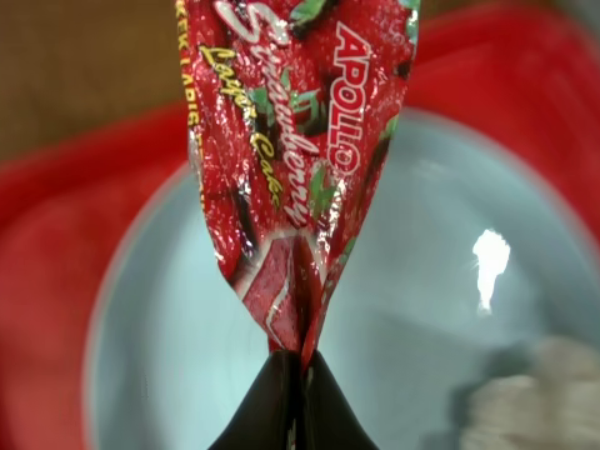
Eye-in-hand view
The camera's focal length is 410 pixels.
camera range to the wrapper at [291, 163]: 8.1 centimeters
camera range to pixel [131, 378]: 13.3 centimeters
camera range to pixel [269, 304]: 8.5 centimeters
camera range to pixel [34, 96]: 17.0 centimeters
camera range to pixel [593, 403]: 14.4 centimeters
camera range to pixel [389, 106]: 8.0 centimeters
